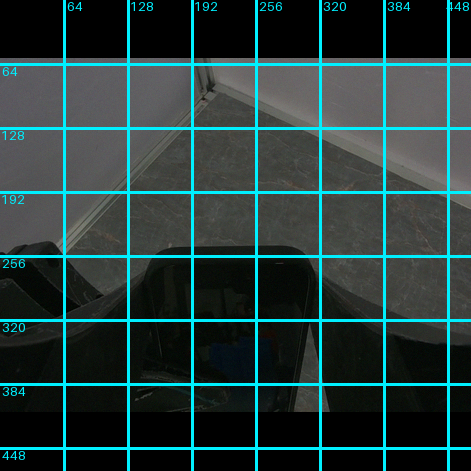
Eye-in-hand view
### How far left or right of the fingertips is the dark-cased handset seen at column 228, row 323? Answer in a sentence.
Compared with the fingertips, the dark-cased handset seen at column 228, row 323 sits off to the side by 0.1 cm left.

